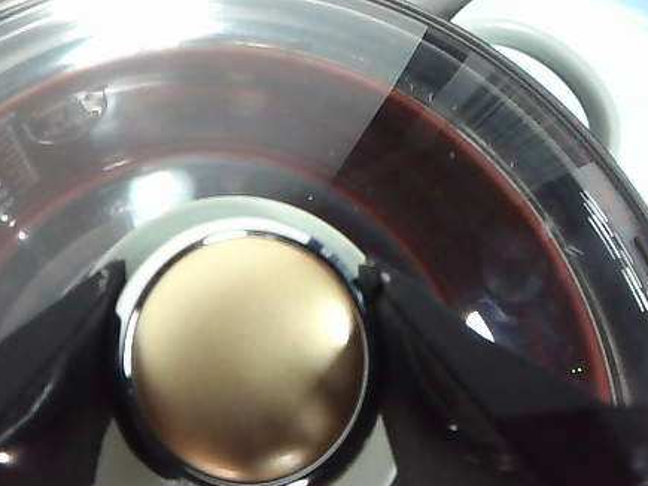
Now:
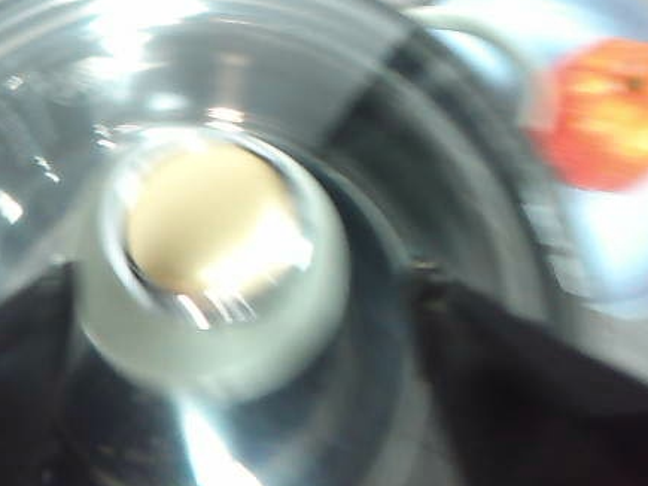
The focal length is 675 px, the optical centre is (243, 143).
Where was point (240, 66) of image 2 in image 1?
[255, 93]
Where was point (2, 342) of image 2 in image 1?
on the gripper
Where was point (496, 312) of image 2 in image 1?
on the gripper
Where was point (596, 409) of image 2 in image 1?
on the gripper
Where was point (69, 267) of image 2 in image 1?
on the gripper
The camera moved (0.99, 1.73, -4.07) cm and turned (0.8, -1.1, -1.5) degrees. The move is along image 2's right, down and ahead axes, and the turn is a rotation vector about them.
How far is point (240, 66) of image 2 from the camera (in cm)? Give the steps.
In image 1: (255, 93)
Lens distortion: small
Without the rotation = (255, 93) rotated by (-0.8, 1.1, 1.5) degrees = (269, 103)
Parallax in y = 103 − 66 = 37 px
Pixels from centre = 103 − 143 = -40 px
Depth = (focal length × move down − pixels from centre × move ahead) / parallax = (675 × 1.73 − (-40) × (-4.07)) / 37 = (1167.75 − 162.8) / 37 = 1004.95 / 37 = 27.2 cm
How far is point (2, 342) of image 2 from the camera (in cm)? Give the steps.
In image 1: it moves with the camera, so can't triangulate
Depth ≈ 9.7 cm
